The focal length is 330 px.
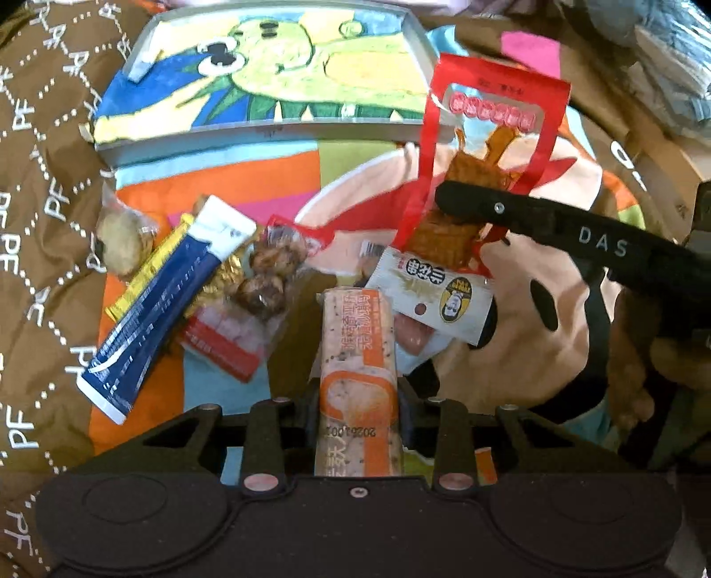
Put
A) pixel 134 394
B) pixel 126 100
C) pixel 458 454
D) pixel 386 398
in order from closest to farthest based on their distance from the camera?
pixel 458 454, pixel 386 398, pixel 134 394, pixel 126 100

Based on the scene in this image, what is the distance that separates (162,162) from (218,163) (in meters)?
0.059

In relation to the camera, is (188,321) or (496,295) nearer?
(188,321)

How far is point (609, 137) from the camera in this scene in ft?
1.105

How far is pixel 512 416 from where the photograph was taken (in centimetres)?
8.4

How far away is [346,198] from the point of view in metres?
0.295

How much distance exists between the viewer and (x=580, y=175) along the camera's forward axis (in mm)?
275

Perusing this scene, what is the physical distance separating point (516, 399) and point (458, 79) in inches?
8.37

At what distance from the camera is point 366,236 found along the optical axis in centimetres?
29.0

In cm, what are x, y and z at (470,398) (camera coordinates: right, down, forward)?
(8.0, 6.5, 22.2)

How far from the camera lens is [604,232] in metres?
0.100

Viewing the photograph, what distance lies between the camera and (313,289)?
0.254 metres

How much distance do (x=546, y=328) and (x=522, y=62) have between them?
35.8 centimetres

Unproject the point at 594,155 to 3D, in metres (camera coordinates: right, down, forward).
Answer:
(0.310, -0.200, 0.324)

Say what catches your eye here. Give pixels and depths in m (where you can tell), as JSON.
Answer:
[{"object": "round biscuit", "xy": [119, 240], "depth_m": 0.194}, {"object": "colourful bedsheet", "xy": [267, 178], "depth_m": 0.273}, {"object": "painted shallow box", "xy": [275, 84], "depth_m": 0.287}, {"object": "nut packet", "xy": [267, 276], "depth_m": 0.231}, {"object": "brown patterned quilt", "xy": [40, 222]}, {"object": "yellow stick", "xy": [147, 271], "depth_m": 0.207}]

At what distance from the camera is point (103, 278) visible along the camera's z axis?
0.212 m

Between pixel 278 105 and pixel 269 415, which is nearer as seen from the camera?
pixel 269 415
